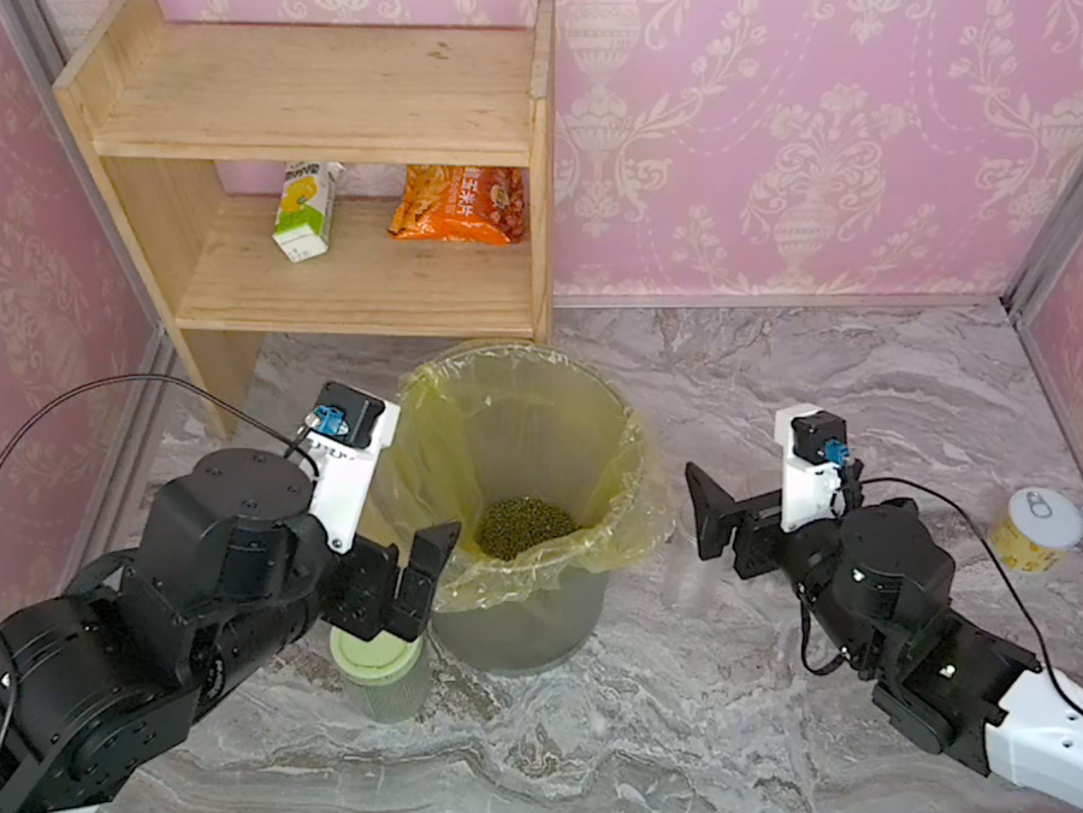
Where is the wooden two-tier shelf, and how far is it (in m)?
(206, 261), 0.979 m
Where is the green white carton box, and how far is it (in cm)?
(302, 228), 94.2 cm
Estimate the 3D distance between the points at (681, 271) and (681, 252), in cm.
3.7
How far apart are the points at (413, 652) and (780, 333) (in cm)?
67.5
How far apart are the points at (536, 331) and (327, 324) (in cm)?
21.5
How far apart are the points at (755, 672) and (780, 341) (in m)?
0.465
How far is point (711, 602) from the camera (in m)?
0.946
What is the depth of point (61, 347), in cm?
102.9
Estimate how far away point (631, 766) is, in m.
0.848
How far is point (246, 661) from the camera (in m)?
0.450
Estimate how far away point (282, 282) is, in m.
0.963
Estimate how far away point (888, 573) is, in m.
0.559
